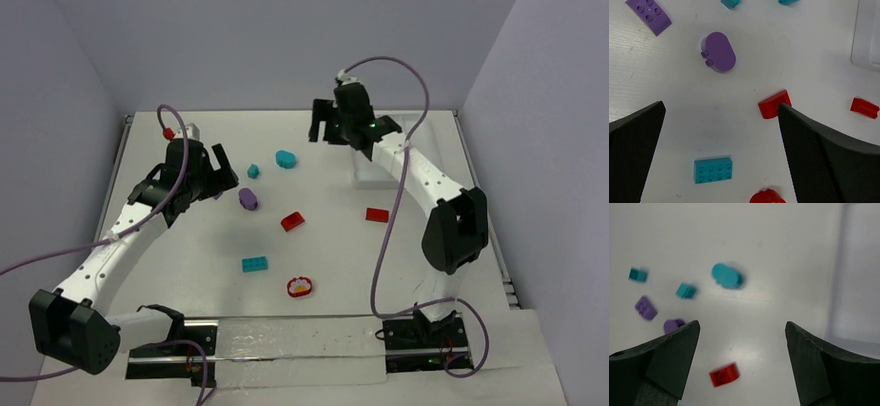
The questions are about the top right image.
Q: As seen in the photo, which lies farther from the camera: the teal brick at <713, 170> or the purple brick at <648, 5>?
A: teal brick
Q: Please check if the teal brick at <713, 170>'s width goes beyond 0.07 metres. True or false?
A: False.
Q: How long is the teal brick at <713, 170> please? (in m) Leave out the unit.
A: 0.064
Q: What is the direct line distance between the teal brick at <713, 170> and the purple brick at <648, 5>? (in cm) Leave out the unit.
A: 26.9
